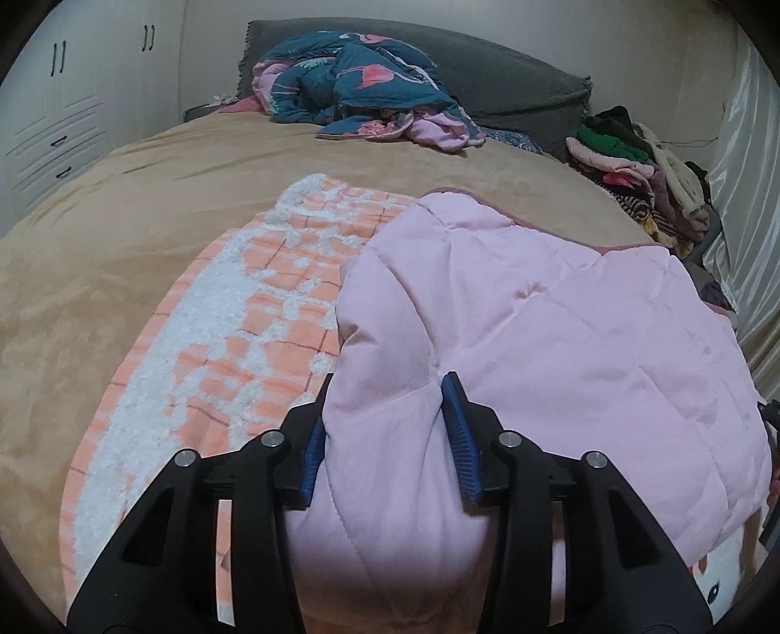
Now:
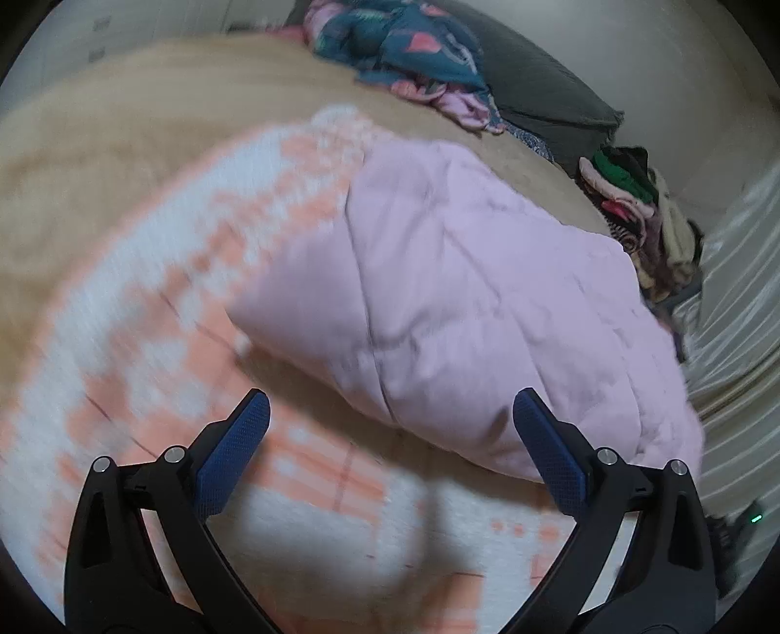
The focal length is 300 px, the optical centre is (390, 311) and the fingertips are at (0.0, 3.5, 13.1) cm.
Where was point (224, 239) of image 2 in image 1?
[201, 423]
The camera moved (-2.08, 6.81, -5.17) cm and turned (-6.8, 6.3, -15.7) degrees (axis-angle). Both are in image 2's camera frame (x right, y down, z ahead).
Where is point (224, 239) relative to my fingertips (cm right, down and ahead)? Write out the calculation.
Match in image 1: (201, 423)
Lens distortion: too large to triangulate
Depth by eye ~ 18.7 cm
Right of the camera ~ -11.9 cm
Down from the camera ~ -5.1 cm
Offset = (right, down, depth) - fingertips = (-11.9, -5.1, 18.7) - (0.0, 3.5, 13.1) = (-11.9, -8.6, 5.6) cm
Would the fingertips close on that exact spot? no
